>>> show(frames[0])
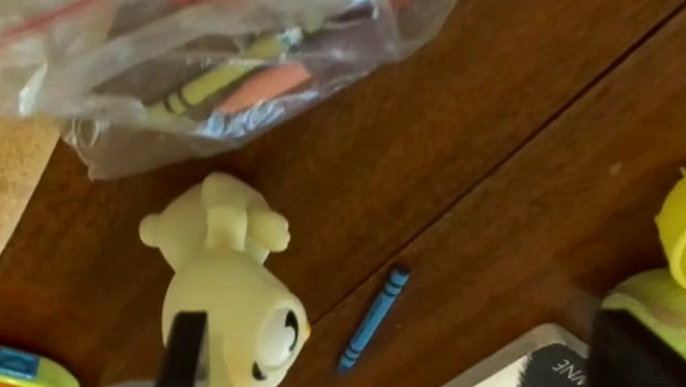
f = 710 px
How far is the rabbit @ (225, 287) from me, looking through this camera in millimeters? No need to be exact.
Close to 231 mm.
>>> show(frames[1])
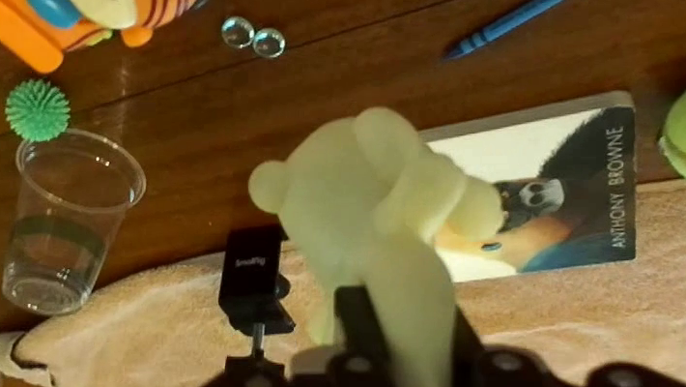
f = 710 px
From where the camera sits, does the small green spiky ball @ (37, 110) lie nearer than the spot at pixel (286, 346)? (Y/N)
Y
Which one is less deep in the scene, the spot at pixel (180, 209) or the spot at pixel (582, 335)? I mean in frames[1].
The spot at pixel (180, 209) is closest.
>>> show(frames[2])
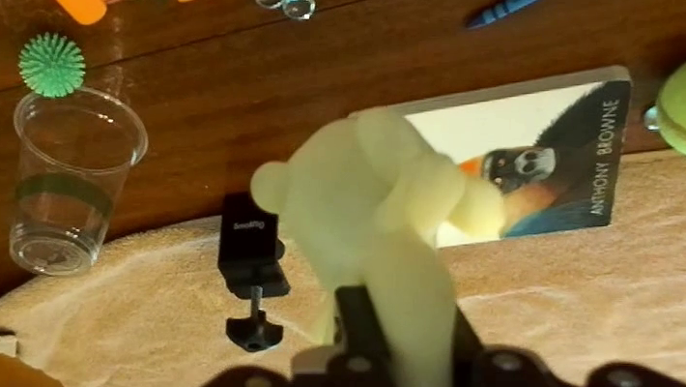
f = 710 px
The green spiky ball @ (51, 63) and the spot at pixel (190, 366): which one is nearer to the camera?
The green spiky ball @ (51, 63) is closer.
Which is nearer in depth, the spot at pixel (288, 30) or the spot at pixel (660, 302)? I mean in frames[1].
The spot at pixel (288, 30) is the nearer one.
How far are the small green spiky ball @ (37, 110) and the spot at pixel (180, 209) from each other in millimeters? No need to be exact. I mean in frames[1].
I'd say 149 mm.
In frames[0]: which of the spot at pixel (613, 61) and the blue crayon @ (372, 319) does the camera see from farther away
I think the blue crayon @ (372, 319).
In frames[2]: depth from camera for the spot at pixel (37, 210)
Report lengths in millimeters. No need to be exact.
The spot at pixel (37, 210) sits about 433 mm away.
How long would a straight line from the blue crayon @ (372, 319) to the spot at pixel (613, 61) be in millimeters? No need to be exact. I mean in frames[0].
Close to 154 mm.
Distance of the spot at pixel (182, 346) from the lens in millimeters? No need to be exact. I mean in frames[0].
Maybe 133 mm.
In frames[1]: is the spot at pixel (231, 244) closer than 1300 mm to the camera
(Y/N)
Y
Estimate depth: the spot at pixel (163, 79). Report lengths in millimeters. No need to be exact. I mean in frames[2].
Looks like 466 mm.
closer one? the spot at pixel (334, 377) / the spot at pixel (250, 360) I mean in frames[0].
I'd say the spot at pixel (250, 360).
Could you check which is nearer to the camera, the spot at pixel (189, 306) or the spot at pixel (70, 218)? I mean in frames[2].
The nearer one is the spot at pixel (70, 218).
